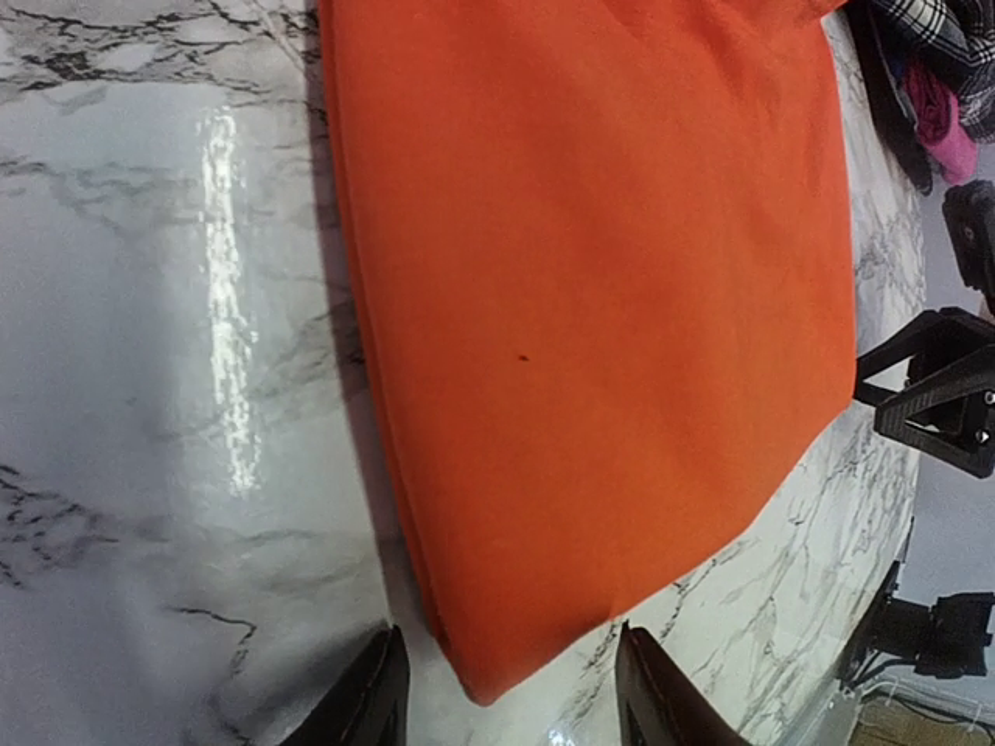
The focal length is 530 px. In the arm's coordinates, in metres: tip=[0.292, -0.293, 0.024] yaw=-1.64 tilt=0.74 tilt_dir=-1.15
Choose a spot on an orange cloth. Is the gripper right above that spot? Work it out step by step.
Orange cloth: at (596, 205)
Spot straight below the gripper: (493, 643)
Gap right in the picture: about 0.026 m
Gap up in the picture: about 0.087 m
Picture right, in the arm's axes = (cos(yaw), sin(yaw)) = (cos(-1.64), sin(-1.64)) = (-0.069, -0.998)
Picture up, in the arm's axes = (-sin(yaw), cos(yaw)) = (0.998, -0.069)
Move = gap right * picture right + gap up * picture up = 0.026 * (-0.069, -0.998) + 0.087 * (0.998, -0.069) = (0.085, -0.032) m
New position = tip + move = (0.292, -0.293) + (0.085, -0.032) = (0.377, -0.325) m
Distance to move = sqrt(0.085^2 + (-0.032)^2) = 0.091 m
Lined up (within 0.02 m)? 0.091 >= 0.02, so no
